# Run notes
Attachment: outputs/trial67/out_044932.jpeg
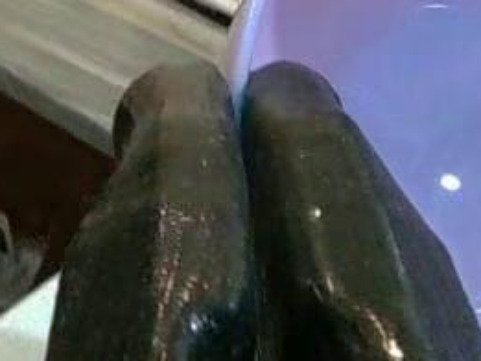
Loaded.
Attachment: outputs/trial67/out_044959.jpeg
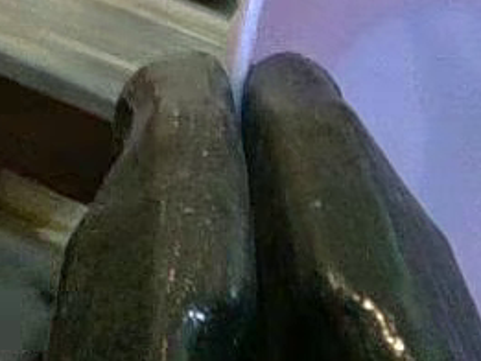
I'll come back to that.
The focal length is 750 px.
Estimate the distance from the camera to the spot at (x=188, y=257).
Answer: 6.1 cm.
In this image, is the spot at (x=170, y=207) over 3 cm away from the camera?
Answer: Yes.
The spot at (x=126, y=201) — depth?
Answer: 6.5 cm.
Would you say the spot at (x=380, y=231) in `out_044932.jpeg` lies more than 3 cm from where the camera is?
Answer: Yes.
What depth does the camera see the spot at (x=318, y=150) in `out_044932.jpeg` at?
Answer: 7.4 cm.
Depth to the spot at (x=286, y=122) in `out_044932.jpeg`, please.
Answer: 8.0 cm.
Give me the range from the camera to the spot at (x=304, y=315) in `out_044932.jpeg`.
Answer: 6.4 cm.
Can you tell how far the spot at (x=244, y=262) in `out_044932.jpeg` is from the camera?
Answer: 6.4 cm.
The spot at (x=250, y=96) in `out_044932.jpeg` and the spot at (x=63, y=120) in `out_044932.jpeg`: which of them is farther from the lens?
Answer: The spot at (x=63, y=120) in `out_044932.jpeg`.
